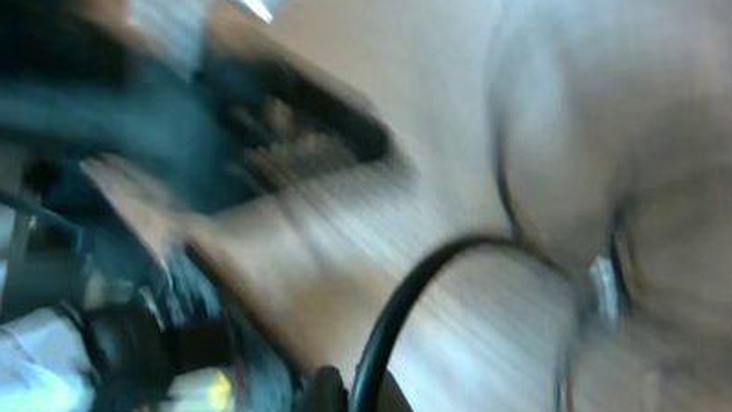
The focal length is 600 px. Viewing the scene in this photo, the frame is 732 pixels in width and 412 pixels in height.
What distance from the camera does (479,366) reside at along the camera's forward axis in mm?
397

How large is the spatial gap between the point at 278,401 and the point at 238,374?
2.24 inches

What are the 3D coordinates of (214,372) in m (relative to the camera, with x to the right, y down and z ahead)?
(-0.129, 0.141, 0.512)

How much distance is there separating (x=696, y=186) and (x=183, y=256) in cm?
48.8

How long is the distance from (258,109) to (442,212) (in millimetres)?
215

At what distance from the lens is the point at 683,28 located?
0.993 ft

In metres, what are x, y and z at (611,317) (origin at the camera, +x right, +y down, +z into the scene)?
(0.136, 0.061, 0.335)

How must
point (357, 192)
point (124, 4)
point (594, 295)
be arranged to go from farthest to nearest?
point (124, 4) → point (357, 192) → point (594, 295)

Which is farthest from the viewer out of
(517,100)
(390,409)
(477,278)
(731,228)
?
(477,278)

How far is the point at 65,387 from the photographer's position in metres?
0.410

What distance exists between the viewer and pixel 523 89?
0.366 metres

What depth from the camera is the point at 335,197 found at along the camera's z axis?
484 mm

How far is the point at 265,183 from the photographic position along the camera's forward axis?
23.1cm

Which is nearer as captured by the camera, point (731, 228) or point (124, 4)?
point (731, 228)

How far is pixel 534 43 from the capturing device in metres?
0.360

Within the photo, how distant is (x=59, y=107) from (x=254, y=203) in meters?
0.083

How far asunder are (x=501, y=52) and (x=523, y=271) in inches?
5.44

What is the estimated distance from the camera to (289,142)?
230 mm

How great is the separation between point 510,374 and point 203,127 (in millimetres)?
260

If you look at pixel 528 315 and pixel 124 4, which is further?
pixel 124 4

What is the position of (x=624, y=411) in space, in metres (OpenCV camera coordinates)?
(0.141, 0.112, 0.332)

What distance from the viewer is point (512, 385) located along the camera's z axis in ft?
1.246

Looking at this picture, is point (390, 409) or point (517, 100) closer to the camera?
point (390, 409)
